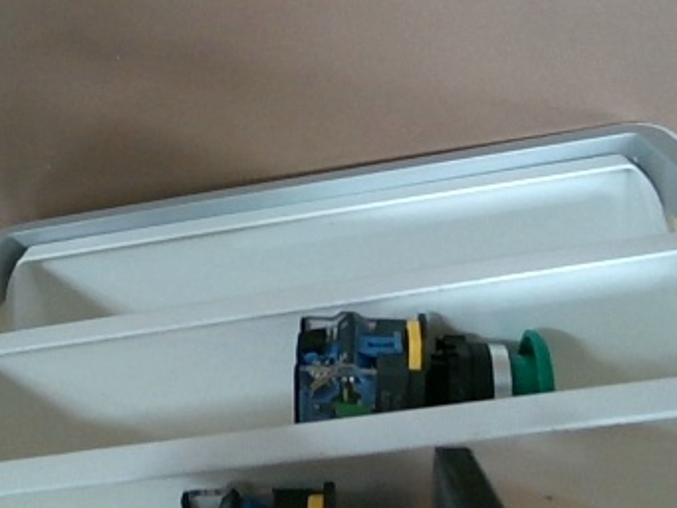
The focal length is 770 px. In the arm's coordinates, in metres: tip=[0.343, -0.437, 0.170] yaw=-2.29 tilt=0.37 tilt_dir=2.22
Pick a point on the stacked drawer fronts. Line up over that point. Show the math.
Stacked drawer fronts: pixel (336, 431)
Where the gripper would land: (265, 149)
Gap right in the picture ≈ 0.027 m
Gap up in the picture ≈ -0.011 m
Picture right, in the arm's axes = (cos(yaw), sin(yaw)) = (cos(-2.29), sin(-2.29)) = (-0.659, -0.752)
Picture up, in the arm's axes = (-sin(yaw), cos(yaw)) = (0.752, -0.659)
Move = gap right · picture right + gap up · picture up = 0.027 · (-0.659, -0.752) + (-0.011) · (0.752, -0.659) = (-0.026, -0.013) m
Target = tip + move = (0.343, -0.437) + (-0.026, -0.013) = (0.317, -0.450) m
Distance to move = √((-0.026)² + (-0.013)²) = 0.029 m
Lined up before moving (within 0.02 m)? 0.029 ≥ 0.02, so no
